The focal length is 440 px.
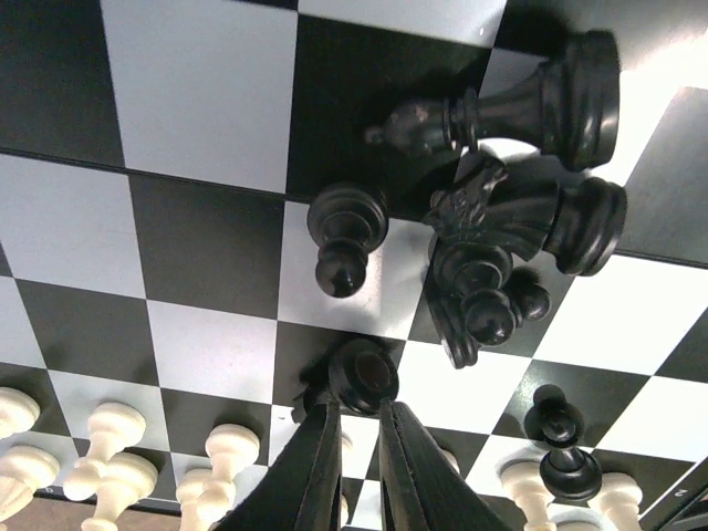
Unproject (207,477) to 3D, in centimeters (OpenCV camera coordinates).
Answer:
(-4.9, 6.8, 14.0)

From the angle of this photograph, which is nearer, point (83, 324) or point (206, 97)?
point (206, 97)

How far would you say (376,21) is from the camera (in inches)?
2.69

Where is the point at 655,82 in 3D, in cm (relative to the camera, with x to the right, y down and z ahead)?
(4.9, -3.1, 7.1)

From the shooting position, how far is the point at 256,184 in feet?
0.279

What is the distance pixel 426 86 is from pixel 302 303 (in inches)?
2.12

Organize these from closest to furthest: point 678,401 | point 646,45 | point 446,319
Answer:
point 646,45 → point 446,319 → point 678,401

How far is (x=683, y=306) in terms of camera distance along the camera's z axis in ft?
0.316

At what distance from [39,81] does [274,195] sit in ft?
0.150

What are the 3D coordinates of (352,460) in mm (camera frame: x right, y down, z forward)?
(-2, 60, 136)

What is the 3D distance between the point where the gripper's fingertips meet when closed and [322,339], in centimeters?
2.3

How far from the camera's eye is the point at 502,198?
0.076m

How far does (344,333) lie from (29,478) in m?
0.119

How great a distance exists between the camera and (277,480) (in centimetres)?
6.1

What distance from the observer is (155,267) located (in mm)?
98

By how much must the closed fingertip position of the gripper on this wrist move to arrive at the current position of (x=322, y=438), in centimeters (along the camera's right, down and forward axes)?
(-0.7, -0.6, -2.1)

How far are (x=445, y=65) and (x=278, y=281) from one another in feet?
0.182

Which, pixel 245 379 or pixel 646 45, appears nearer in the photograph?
pixel 646 45

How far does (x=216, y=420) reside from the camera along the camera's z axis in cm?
12.8

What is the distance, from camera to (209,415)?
127 millimetres

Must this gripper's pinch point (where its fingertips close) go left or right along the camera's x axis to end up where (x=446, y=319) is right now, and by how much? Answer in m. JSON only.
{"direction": "right", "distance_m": 0.018}

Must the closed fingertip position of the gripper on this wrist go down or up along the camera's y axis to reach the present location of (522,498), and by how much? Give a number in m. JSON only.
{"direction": "down", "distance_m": 0.034}

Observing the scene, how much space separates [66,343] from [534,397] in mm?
125

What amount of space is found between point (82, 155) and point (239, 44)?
3.9cm

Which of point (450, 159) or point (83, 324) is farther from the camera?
point (83, 324)

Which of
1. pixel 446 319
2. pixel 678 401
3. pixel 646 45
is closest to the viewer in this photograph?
pixel 646 45

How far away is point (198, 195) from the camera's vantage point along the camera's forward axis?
87mm
